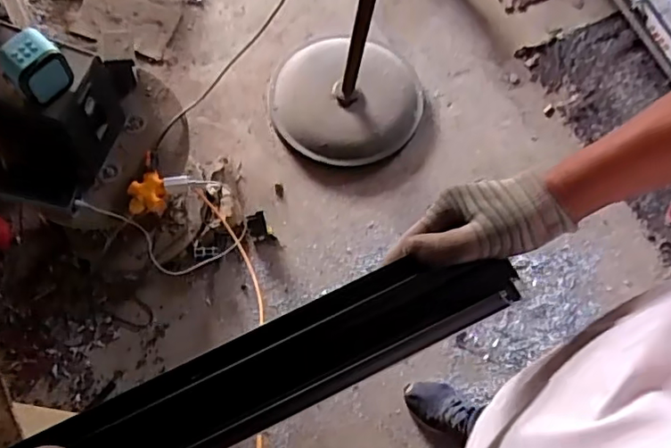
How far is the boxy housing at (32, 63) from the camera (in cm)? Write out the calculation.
Edges: (10, 37), (62, 96)
Physical size ≈ 12.8 cm
Size in the image = sqrt((62 - 10)^2 + (96 - 37)^2) = 79 px
Focal length ≈ 550 px
Distance = focal length * physical size / size in the image = 550 * 12.8 / 79 = 89.1 cm
